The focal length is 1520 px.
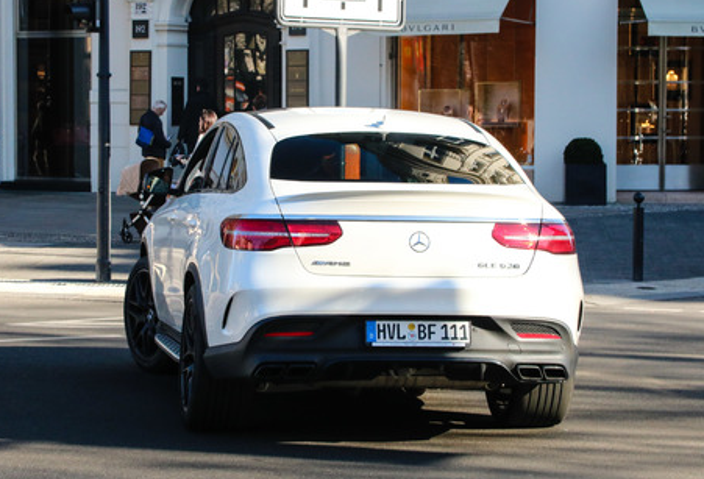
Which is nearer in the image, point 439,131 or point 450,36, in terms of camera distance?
point 439,131

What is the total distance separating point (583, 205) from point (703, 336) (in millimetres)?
12074

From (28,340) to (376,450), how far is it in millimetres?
4603

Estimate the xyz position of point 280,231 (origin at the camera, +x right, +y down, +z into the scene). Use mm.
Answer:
(-331, -36, 6977)

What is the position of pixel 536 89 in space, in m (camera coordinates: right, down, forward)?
(2.94, -2.39, 24.24)

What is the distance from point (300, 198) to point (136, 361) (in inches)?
118

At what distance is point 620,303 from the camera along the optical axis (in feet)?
46.2

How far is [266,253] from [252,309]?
0.88ft

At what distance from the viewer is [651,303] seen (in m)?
14.1

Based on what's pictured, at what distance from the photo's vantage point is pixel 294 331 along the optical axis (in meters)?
6.90

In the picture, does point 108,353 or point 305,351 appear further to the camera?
point 108,353

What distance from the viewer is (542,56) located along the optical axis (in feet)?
79.4

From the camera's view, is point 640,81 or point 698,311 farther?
point 640,81

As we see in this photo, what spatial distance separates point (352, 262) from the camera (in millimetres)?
6959

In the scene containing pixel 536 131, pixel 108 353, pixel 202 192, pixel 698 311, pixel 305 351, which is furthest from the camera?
pixel 536 131

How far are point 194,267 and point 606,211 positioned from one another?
15982 millimetres

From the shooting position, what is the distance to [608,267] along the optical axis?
1658 cm

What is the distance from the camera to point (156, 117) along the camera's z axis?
72.4 ft

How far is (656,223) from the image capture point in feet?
69.9

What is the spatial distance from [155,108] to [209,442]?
51.2 feet

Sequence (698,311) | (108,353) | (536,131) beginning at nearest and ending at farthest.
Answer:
(108,353) < (698,311) < (536,131)

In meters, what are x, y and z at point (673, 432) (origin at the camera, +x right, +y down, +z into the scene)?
(1.64, 0.99, 7.83)

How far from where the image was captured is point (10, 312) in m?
13.0
